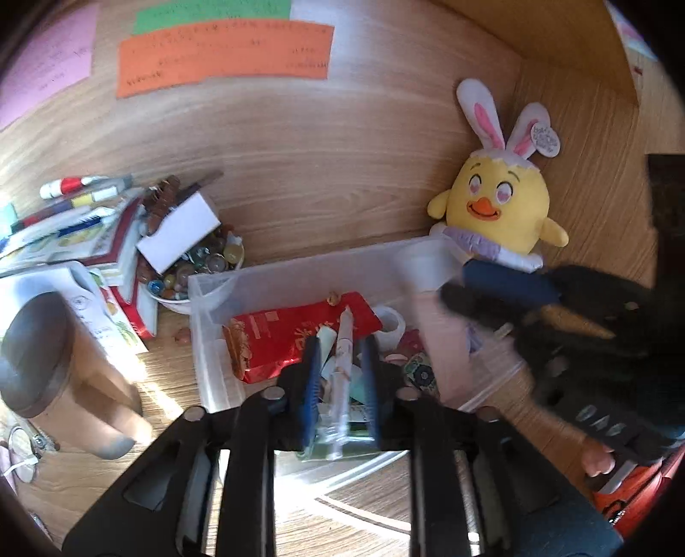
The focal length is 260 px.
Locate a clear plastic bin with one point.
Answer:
(205,339)

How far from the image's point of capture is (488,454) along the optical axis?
0.051 m

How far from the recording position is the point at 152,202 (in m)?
0.186

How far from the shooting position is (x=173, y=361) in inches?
7.81

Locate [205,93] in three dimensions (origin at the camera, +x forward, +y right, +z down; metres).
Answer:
(0.173, -0.127, -0.169)

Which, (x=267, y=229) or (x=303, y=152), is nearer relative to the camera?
(x=303, y=152)

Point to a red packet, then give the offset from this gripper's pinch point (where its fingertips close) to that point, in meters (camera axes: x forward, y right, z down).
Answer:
[282, 339], offset (0.075, -0.049, 0.015)

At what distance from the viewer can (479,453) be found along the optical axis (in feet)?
0.179

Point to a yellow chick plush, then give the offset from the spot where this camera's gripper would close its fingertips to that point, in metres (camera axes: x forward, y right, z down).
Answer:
[496,210], offset (0.150, 0.190, -0.118)

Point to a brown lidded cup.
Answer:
(52, 376)

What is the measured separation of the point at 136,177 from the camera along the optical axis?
7.48 inches

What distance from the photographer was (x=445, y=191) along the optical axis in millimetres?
376

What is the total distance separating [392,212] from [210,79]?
29.8cm

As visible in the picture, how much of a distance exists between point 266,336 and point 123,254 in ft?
0.450

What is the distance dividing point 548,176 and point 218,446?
465mm

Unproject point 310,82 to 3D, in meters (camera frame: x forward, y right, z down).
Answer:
(0.209, -0.033, -0.195)

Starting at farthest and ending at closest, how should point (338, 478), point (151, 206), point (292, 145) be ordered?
point (292, 145)
point (151, 206)
point (338, 478)

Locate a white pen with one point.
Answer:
[342,368]

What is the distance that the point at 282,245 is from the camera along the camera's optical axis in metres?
0.328

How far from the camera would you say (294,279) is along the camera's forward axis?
0.217m

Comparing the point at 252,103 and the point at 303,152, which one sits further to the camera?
the point at 303,152

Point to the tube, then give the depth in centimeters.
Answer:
(436,339), 12.0 centimeters

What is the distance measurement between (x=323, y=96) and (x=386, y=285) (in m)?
0.216
